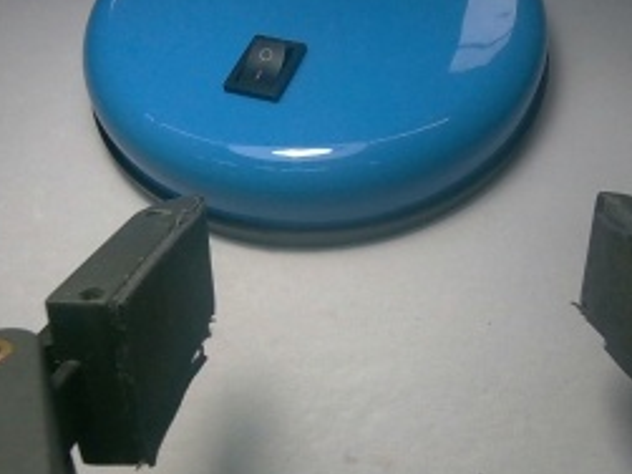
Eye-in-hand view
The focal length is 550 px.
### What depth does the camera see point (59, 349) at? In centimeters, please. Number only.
6.9

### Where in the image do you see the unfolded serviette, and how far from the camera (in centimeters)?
no unfolded serviette in view

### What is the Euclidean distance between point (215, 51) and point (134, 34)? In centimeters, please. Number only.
2.6

